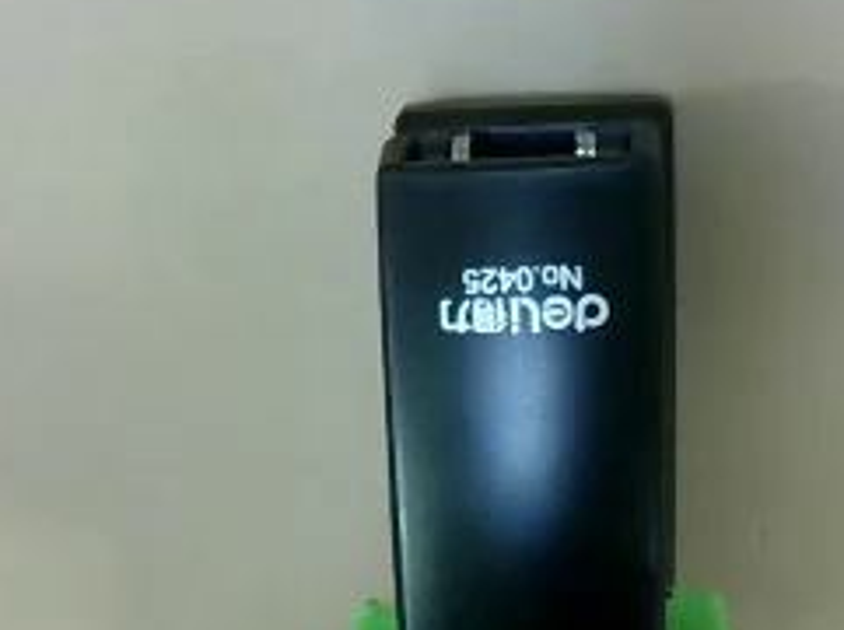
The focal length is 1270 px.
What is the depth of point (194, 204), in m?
0.17
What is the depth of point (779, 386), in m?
0.16
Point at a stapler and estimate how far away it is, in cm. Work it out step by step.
Position in the image: (527, 519)
Edges: (393, 596), (670, 596)
Apparent size = 670 - 393 = 277 px
True size ~ 2.8 cm
Depth = focal length * true size / apparent size = 1270 * 2.8 / 277 = 12.8 cm
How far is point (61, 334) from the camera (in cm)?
17.8
